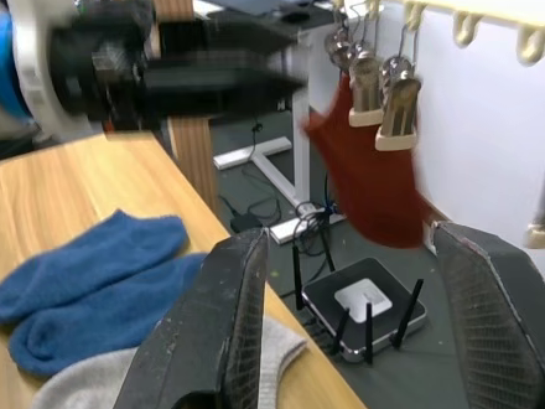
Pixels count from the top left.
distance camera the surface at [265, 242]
Depth: 10.1 centimetres.

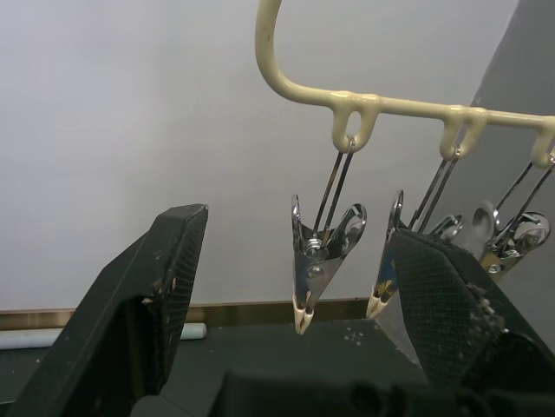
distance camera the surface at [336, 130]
Depth: 16.3 centimetres.

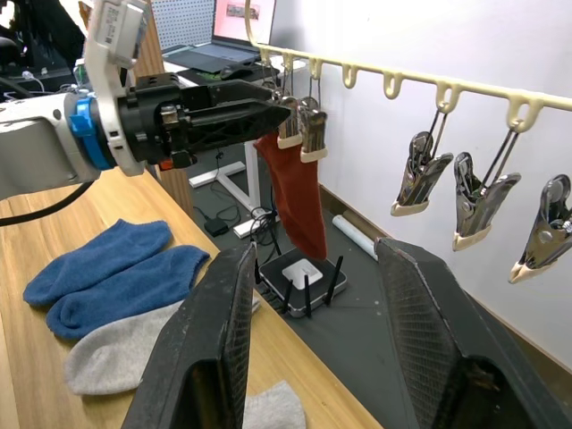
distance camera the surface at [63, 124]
Depth: 22.2 centimetres.

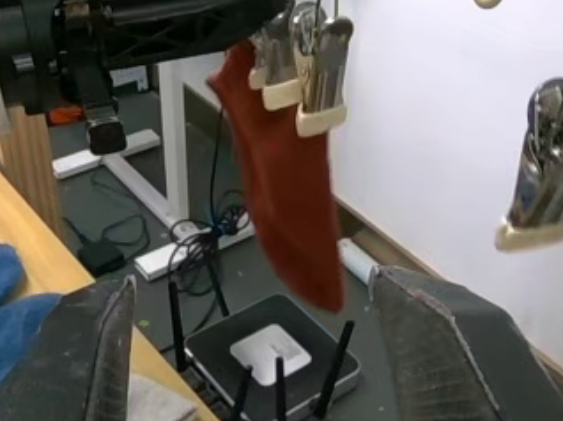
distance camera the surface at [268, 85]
Depth: 33.2 centimetres.

